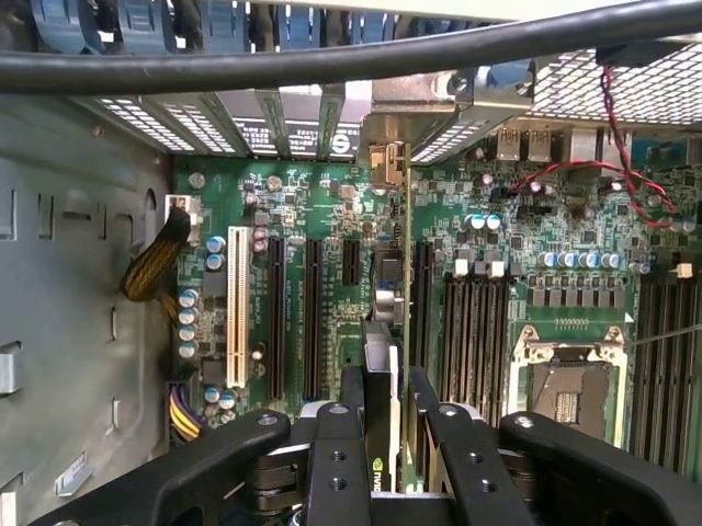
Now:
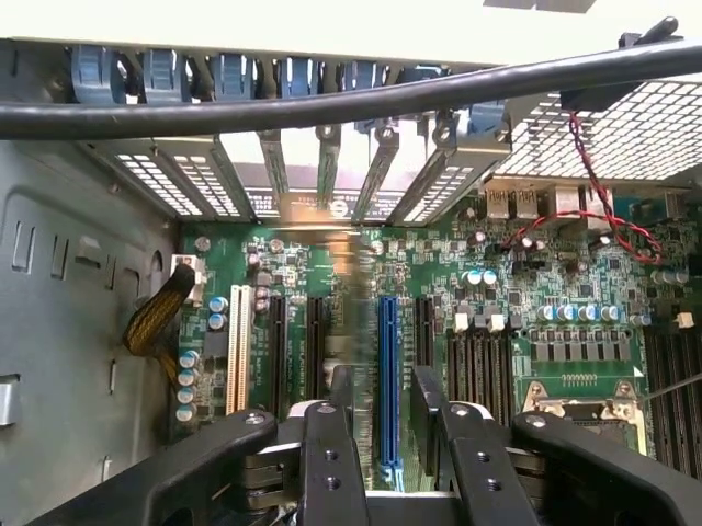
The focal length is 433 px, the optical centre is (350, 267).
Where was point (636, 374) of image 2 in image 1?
[627, 319]
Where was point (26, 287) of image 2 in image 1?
[15, 254]
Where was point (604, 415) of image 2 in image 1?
[591, 357]
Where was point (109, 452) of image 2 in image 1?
[116, 392]
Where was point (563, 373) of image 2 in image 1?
[556, 317]
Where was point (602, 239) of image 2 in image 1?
[614, 185]
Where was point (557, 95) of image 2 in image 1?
[593, 49]
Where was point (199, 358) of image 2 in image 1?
[198, 297]
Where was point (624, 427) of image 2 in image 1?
[608, 369]
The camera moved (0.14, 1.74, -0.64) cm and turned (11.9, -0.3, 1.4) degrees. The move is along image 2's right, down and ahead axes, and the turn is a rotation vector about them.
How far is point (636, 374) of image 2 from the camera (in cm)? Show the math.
In image 1: (627, 319)
Lens distortion: small
With the camera's turn undone = (627, 319) rotated by (-11.9, 0.3, -1.4) degrees = (646, 407)
Parallax in y = 407 - 374 = 33 px
Pixels from centre = 407 - 267 = 140 px
Depth = (focal length * move down - pixels from centre * move ahead) / parallax = (433 * 1.74 - 140 * (-0.64)) / 33 = (753.42 - (-89.6)) / 33 = 843.02 / 33 = 25.5 cm
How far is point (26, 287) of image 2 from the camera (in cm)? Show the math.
In image 1: (15, 254)
Lens distortion: small
With the camera's turn undone = (15, 254) rotated by (-11.9, 0.3, -1.4) degrees = (14, 353)
Parallax in y = 353 - 287 = 66 px
Pixels from centre = 353 - 267 = 86 px
Depth = (focal length * move down - pixels from centre * move ahead) / parallax = (433 * 1.74 - 86 * (-0.64)) / 66 = (753.42 - (-55.04)) / 66 = 808.46 / 66 = 12.2 cm
